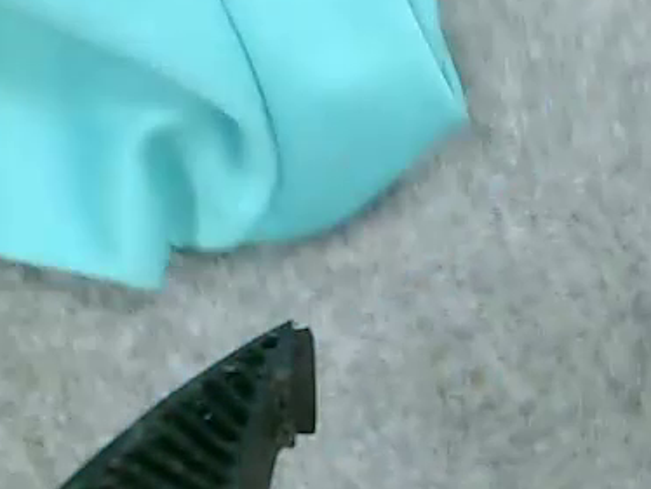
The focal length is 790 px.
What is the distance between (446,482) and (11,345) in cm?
13.7

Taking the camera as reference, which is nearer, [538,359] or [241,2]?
[241,2]

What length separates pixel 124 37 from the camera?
19.9 cm

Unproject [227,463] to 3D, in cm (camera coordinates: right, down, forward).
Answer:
(-1.2, 2.8, 10.1)

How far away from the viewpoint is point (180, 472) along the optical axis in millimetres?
99

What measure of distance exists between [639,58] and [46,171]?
0.17 m

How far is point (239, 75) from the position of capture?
0.21 metres

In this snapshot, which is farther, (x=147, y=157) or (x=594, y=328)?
(x=594, y=328)

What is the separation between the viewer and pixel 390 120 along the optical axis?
0.721 ft

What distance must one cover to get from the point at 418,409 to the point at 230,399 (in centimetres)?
14.2

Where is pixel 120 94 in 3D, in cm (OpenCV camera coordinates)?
(-5.1, -3.8, 20.2)

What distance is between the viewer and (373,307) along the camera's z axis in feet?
0.76

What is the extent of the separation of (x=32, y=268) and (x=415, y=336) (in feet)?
0.36

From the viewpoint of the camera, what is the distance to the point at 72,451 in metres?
0.22

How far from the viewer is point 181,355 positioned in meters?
0.22

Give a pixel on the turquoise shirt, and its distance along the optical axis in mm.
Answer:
(169,44), 202 mm

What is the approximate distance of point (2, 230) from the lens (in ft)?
0.65
